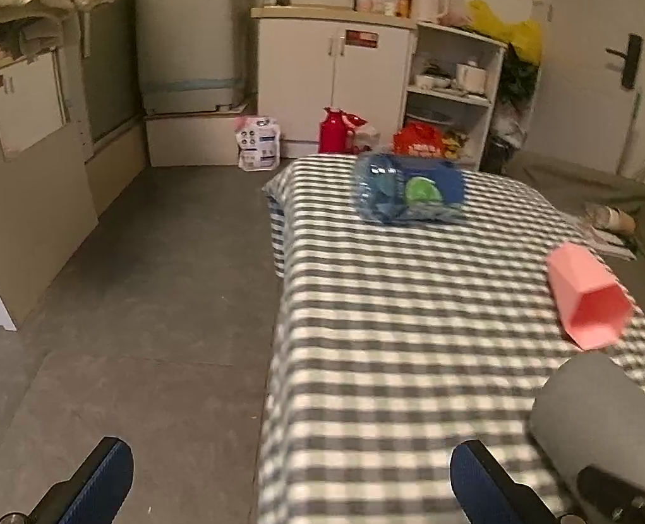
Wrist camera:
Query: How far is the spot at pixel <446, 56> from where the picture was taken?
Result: approximately 187 centimeters
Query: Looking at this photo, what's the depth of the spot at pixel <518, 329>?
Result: approximately 29 centimeters
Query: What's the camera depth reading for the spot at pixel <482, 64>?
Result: approximately 185 centimeters
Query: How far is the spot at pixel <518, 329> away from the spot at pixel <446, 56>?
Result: approximately 207 centimeters
